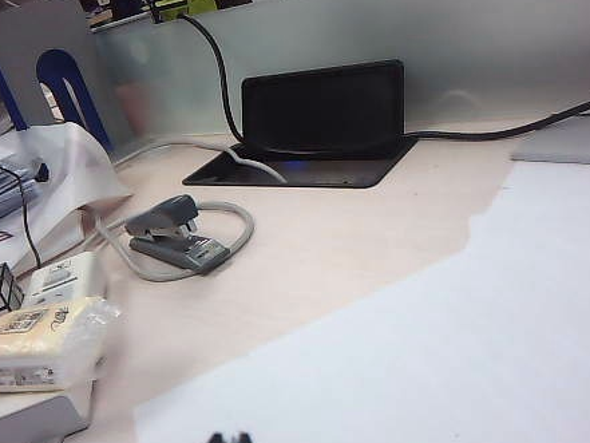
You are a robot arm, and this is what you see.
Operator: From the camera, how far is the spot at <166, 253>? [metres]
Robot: About 0.537 metres.
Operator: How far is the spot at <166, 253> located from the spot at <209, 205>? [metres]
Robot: About 0.108 metres.
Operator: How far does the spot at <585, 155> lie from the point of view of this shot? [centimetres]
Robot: About 49.2 centimetres.
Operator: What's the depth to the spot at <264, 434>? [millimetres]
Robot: About 334 millimetres.
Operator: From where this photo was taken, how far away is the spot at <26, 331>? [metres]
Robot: About 0.371 metres.
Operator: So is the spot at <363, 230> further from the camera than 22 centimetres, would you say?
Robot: Yes.
